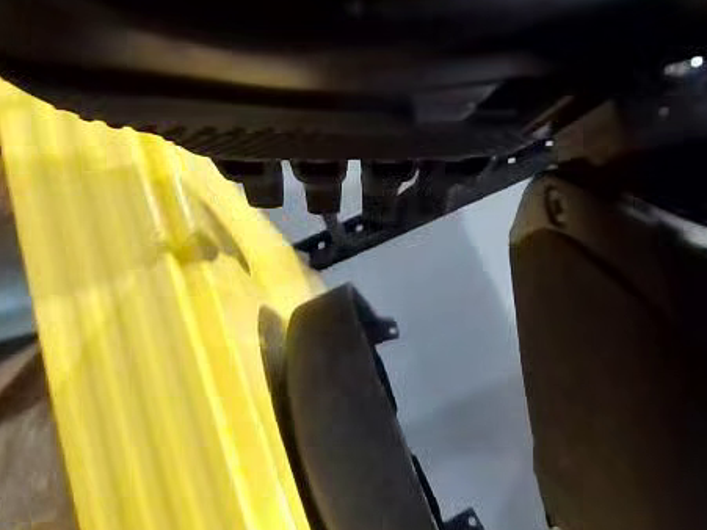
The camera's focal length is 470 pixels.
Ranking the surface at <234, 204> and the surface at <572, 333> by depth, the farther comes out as the surface at <234, 204>.
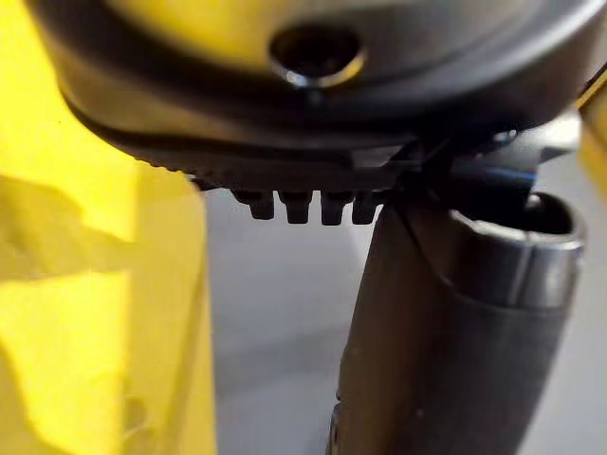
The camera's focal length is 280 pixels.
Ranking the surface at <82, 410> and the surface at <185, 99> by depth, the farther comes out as the surface at <82, 410>.
